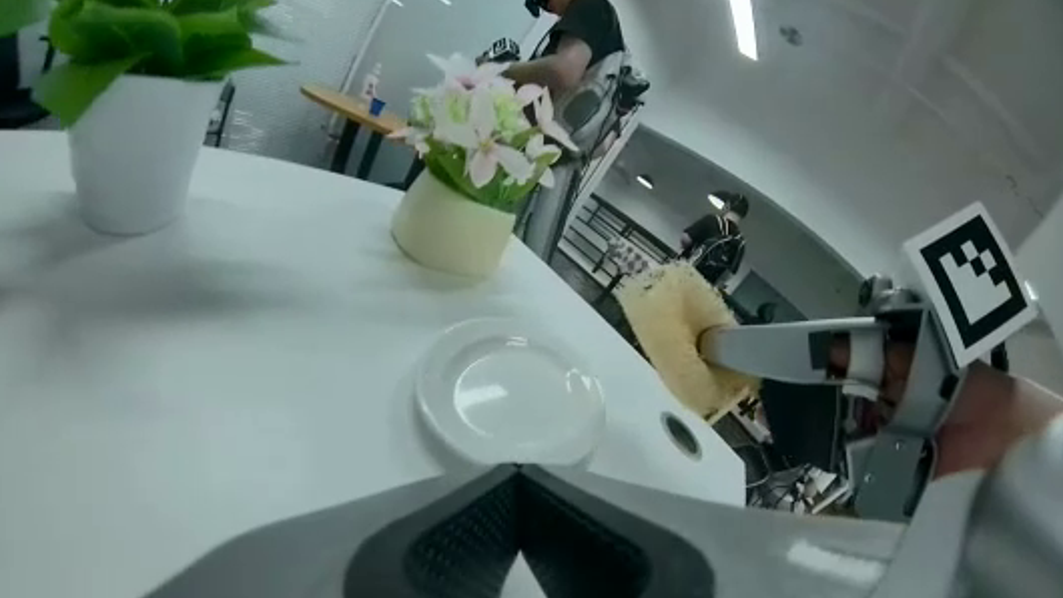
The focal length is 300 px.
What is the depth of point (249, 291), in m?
0.14
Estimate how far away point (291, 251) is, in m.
0.19
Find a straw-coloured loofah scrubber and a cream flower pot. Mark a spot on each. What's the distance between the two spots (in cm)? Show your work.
Straw-coloured loofah scrubber: pixel (672, 306), depth ≈ 17.1 cm
Cream flower pot: pixel (440, 231), depth ≈ 27.0 cm
Offset across the image ≈ 17.9 cm
Depth offset = 27.0 − 17.1 = 9.9 cm
Distance = √(offset across the image² + depth offset²) = √(17.9² + 9.9²) = 20.5 cm
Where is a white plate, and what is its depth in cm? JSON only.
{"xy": [502, 392], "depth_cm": 19.5}
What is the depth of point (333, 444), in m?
0.12
